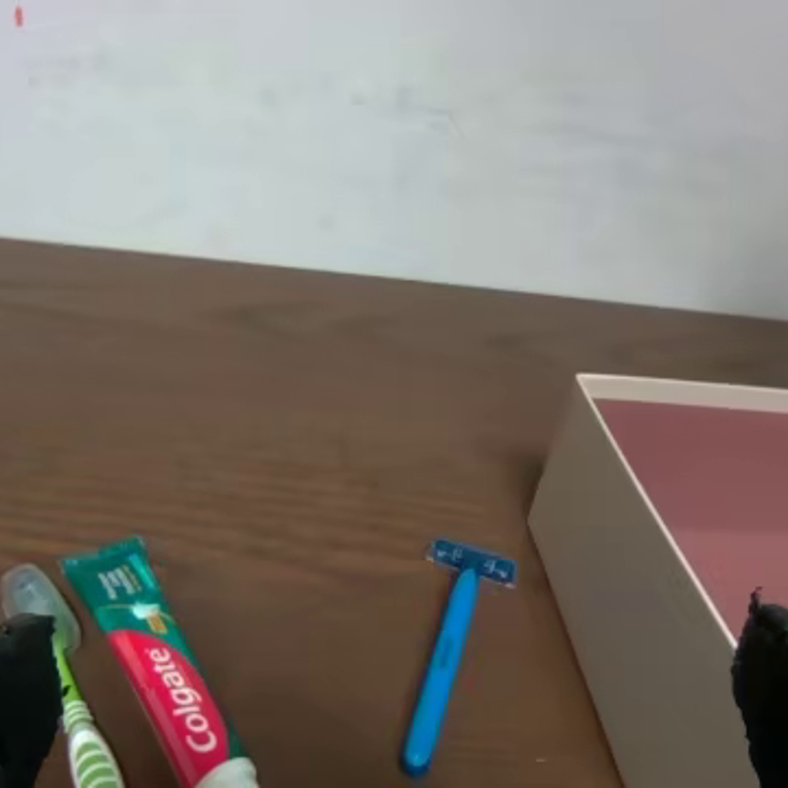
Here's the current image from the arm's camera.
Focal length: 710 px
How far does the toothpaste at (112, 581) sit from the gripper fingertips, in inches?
8.7 in
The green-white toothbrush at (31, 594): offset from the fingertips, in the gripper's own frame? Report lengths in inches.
5.1 in left, then 4.3 in down, then 5.1 in forward
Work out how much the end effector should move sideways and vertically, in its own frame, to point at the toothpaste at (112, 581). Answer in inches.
4.3 in left, then 4.7 in down
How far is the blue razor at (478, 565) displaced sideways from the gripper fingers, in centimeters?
4.4 cm right
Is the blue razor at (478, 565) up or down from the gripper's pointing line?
Down
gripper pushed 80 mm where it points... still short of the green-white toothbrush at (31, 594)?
Yes
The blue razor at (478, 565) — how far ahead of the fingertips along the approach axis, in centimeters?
19.3 cm
